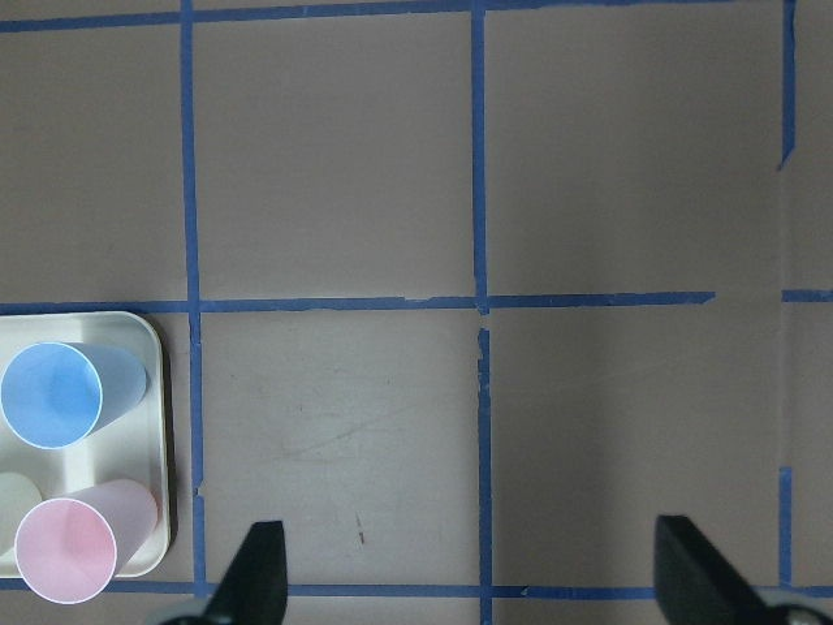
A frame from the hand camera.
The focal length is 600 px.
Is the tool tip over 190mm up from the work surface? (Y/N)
Y
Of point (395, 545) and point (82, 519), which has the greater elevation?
point (82, 519)
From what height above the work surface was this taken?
492mm
